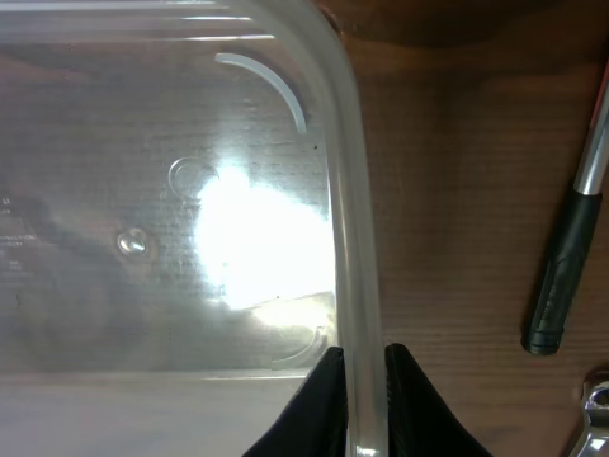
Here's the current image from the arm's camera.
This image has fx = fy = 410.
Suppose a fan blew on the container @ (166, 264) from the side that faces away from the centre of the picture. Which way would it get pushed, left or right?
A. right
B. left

A

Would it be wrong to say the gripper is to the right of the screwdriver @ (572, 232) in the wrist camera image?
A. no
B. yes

B

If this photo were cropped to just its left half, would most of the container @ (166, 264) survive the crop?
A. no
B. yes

B

